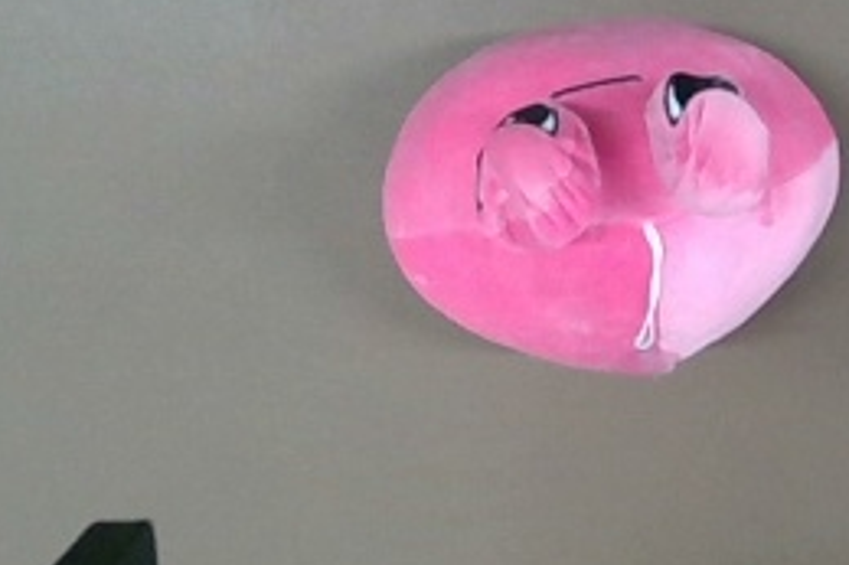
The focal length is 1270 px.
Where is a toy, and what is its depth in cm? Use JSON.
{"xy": [605, 191], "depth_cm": 46.0}
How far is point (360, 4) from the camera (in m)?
0.602
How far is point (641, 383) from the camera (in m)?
0.620
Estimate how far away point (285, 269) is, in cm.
61.4
